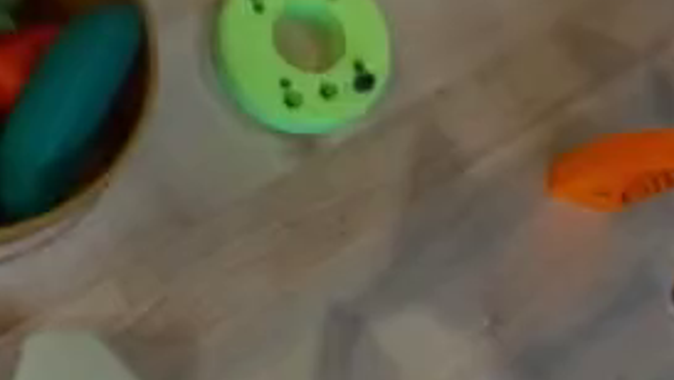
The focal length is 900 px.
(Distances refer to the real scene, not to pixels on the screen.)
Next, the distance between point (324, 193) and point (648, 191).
19.4 centimetres.

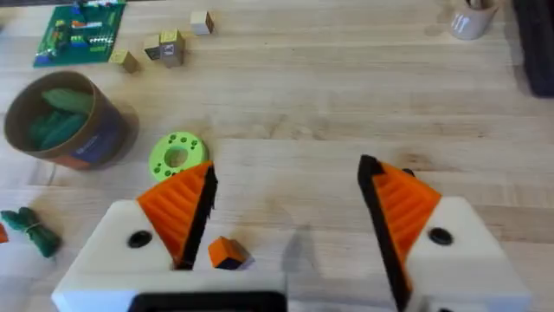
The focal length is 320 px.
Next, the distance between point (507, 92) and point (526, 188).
16.0 centimetres.

